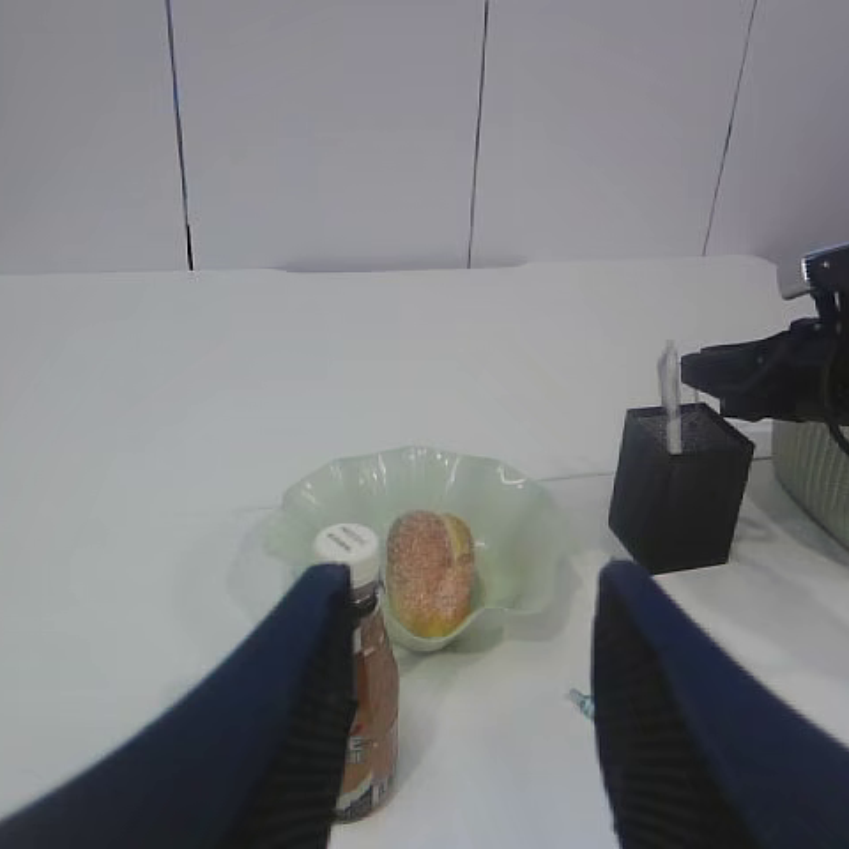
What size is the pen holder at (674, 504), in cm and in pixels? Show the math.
True span ≈ 13.4 cm
Edges: (665, 572), (694, 404)
Span in the image = √((694 − 665)² + (572 − 404)²) = 170 px
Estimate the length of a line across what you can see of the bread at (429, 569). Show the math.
True span ≈ 8.9 cm
Edges: (429, 512), (429, 637)
Span in the image = 637 − 512 = 125 px
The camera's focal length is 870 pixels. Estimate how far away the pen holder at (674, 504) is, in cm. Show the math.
Distance from the camera = focal length × true span ÷ span in the image = 870 × 13.4 ÷ 170 = 68.6 cm
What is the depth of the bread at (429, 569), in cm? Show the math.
Distance from the camera = focal length × true span ÷ span in the image = 870 × 8.9 ÷ 125 = 61.9 cm
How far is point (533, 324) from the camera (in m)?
1.127
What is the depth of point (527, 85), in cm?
121.5
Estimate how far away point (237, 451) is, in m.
0.806
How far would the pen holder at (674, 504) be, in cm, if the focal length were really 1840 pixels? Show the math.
Distance from the camera = focal length × true span ÷ span in the image = 1840 × 13.4 ÷ 170 = 145.0 cm
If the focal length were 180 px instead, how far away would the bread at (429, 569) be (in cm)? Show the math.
Distance from the camera = focal length × true span ÷ span in the image = 180 × 8.9 ÷ 125 = 12.8 cm
